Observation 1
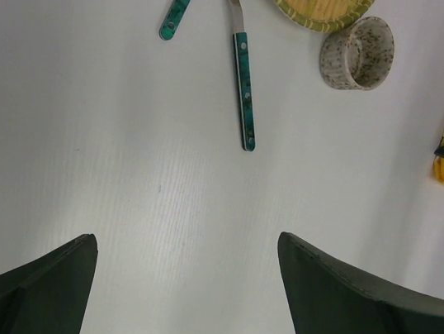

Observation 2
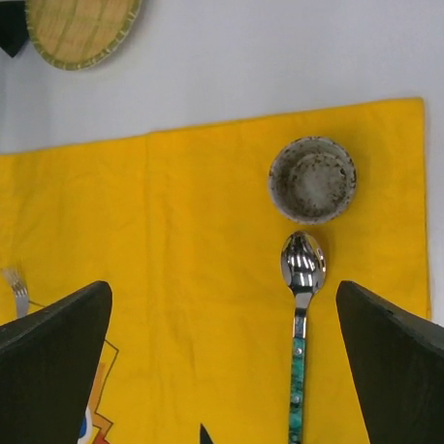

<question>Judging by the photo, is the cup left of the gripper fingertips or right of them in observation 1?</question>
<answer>right</answer>
